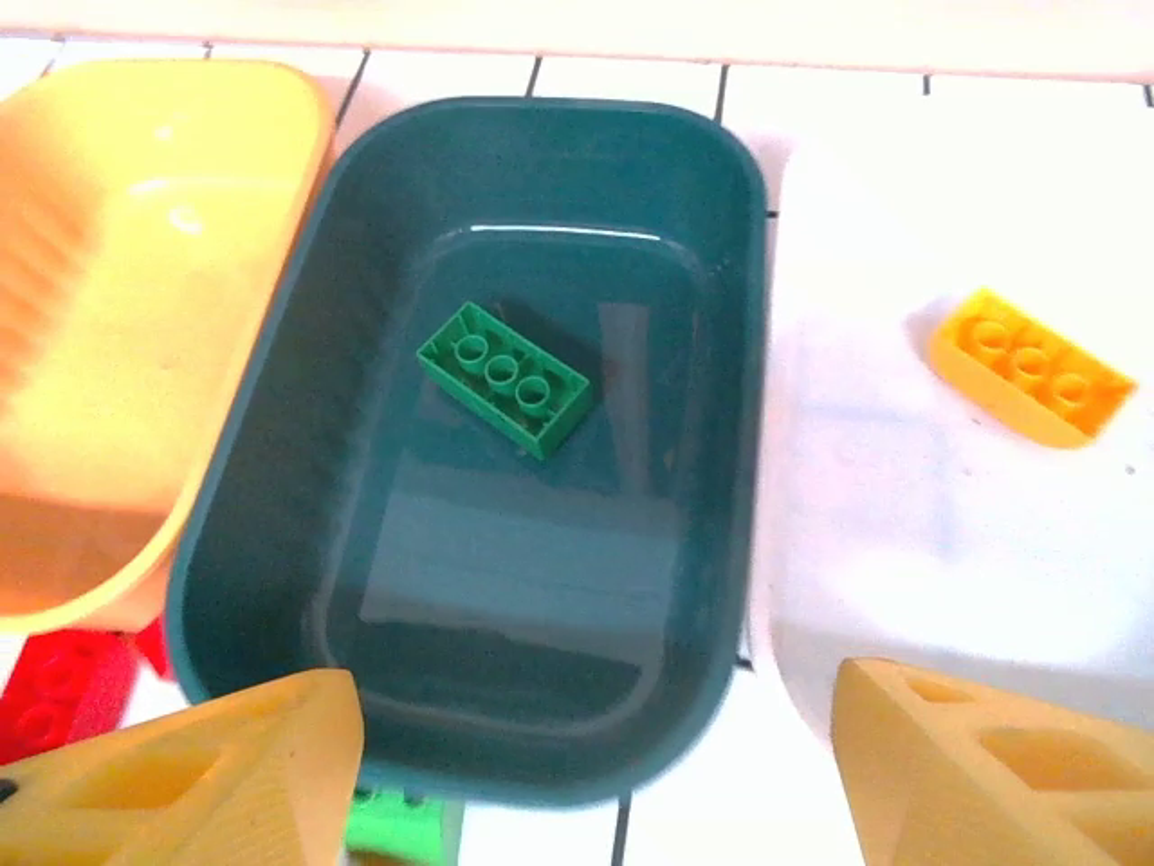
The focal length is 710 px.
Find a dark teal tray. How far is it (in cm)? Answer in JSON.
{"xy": [271, 543], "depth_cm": 24.4}
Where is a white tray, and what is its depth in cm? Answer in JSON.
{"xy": [866, 543], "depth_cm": 25.5}
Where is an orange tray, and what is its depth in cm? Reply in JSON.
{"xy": [109, 307], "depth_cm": 33.5}
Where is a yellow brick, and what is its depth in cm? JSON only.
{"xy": [1034, 367], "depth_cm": 25.8}
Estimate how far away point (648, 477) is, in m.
0.273
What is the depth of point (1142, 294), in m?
0.279
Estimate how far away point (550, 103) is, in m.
0.277
